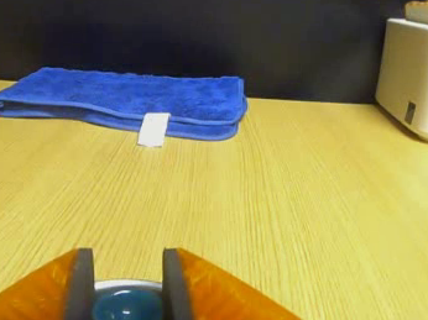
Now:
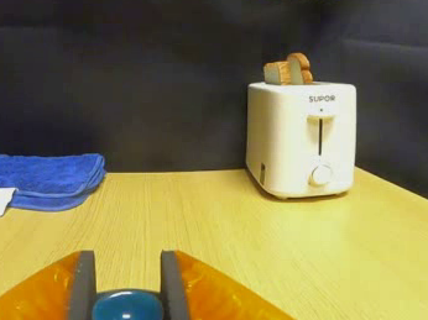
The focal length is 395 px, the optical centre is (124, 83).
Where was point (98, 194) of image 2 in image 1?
[247, 123]
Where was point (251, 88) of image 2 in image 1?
[395, 24]
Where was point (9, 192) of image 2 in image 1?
[163, 118]
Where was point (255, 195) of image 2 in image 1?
[399, 134]
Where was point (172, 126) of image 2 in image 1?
[312, 56]
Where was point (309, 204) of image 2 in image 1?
out of view
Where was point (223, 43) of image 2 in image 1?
out of view
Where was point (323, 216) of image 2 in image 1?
out of view
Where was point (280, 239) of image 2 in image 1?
out of view
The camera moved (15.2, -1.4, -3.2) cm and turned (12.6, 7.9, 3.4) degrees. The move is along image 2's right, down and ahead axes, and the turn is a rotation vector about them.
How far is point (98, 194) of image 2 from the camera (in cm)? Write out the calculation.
Same point in image 1: (247, 123)
Lens distortion: too large to triangulate
Estimated depth: about 60.1 cm
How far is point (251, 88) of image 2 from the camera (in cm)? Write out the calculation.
Same point in image 1: (395, 24)
Lens distortion: too large to triangulate
Estimated depth: about 65.7 cm
